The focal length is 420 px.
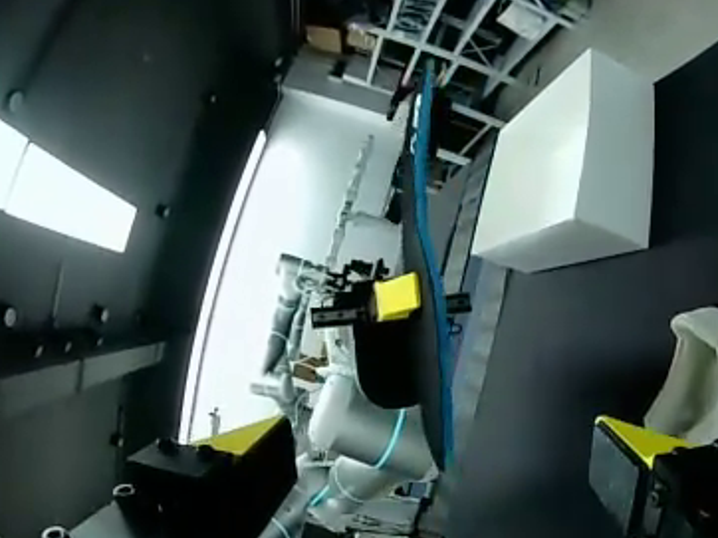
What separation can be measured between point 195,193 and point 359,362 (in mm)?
5000

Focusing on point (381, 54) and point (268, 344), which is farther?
point (381, 54)

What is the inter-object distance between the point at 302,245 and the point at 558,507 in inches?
178.80

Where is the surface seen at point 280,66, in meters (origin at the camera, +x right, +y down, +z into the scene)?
(-1.113, -2.578, 4.903)

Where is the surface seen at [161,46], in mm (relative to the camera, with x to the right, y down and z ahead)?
(-1942, -2006, 3179)

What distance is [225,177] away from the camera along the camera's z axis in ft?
15.959

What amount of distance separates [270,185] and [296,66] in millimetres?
1622

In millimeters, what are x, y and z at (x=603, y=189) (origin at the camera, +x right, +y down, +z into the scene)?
(323, -109, 481)

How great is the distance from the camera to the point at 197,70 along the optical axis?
13.431 feet

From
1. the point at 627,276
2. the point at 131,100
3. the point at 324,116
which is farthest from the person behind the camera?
the point at 324,116

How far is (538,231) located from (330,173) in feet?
15.040

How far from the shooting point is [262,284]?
15.994 feet

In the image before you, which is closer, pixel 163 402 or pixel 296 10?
pixel 296 10

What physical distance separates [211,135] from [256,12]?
5.332ft

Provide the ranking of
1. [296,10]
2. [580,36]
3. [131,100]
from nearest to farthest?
[580,36], [131,100], [296,10]

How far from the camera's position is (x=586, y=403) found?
536 millimetres

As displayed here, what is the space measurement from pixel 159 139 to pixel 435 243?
3.489 metres

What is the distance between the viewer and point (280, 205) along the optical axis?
4.957 m

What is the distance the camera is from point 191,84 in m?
4.117

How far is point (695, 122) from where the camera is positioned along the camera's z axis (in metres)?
0.420

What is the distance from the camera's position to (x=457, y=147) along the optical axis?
4.192m

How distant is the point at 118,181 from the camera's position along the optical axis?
11.256 feet

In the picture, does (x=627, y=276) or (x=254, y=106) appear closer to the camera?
(x=627, y=276)
